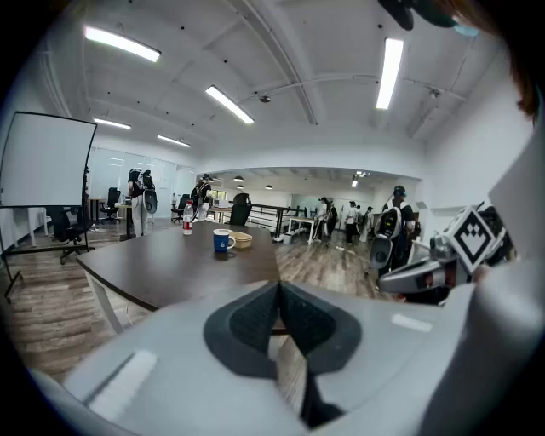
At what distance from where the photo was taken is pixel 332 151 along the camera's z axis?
10.020 feet

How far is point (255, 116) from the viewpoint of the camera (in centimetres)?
333.0

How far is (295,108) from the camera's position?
9.353 feet

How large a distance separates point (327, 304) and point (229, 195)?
6073mm

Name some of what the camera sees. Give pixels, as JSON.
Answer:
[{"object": "container", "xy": [242, 238]}]

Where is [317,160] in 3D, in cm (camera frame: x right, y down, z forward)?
(109.2, -153.1, 323.8)

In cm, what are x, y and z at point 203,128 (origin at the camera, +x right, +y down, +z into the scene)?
(-283.6, -341.1, 394.8)

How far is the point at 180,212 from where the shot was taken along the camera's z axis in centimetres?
408.8

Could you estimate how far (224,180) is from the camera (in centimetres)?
567.6

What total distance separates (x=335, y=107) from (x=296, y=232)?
395.4cm

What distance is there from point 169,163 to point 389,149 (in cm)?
757.0

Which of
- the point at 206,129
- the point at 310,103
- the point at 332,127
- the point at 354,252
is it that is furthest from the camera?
the point at 206,129

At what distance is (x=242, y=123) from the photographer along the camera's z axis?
12.263 feet

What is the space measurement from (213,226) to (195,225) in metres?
0.169

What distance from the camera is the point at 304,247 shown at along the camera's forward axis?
3.537m

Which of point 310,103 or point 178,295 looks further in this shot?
point 310,103

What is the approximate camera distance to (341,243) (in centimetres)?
441.5

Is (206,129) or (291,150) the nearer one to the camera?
(291,150)
